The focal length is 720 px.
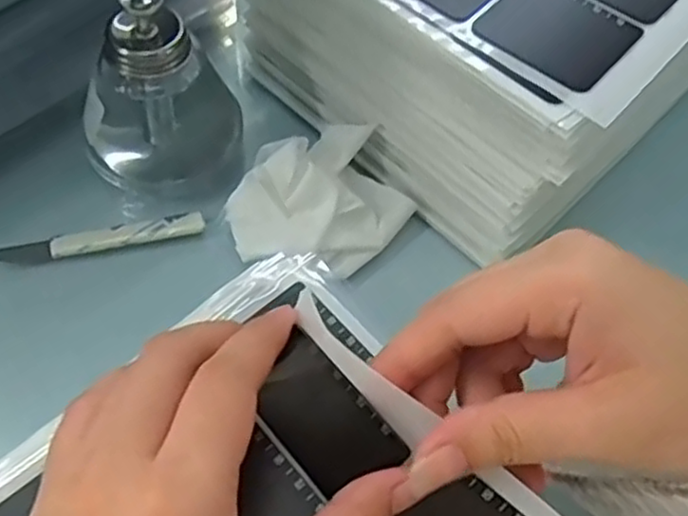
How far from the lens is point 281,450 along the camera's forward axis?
260mm

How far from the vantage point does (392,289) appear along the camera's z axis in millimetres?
367

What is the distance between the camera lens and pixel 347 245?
35.8 centimetres

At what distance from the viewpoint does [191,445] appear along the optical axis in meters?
0.18

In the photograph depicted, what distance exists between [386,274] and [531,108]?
0.396ft

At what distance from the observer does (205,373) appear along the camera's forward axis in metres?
0.20

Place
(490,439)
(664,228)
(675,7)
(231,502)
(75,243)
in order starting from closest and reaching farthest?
(231,502), (490,439), (675,7), (75,243), (664,228)

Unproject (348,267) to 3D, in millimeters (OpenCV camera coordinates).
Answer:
(2, 5, 357)

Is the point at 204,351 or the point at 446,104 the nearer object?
the point at 204,351

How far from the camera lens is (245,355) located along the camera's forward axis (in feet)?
0.69

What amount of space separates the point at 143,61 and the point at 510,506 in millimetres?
243

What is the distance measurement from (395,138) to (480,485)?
19.1 cm

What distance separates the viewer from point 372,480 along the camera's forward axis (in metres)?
0.22

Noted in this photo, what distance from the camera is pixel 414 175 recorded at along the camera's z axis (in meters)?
0.37

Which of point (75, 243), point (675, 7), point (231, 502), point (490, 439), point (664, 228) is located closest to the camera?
point (231, 502)

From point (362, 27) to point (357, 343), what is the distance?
148mm

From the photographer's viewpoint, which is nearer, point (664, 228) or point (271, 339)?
point (271, 339)

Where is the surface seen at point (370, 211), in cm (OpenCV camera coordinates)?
(1.3, -2.3, 36.7)

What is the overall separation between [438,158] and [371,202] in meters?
0.04

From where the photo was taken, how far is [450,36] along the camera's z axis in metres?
0.30

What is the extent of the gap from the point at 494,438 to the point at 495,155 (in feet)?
0.50

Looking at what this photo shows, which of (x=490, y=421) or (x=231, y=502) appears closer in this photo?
(x=231, y=502)

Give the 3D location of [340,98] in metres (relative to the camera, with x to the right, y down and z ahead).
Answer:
(-0.002, -0.084, 0.379)
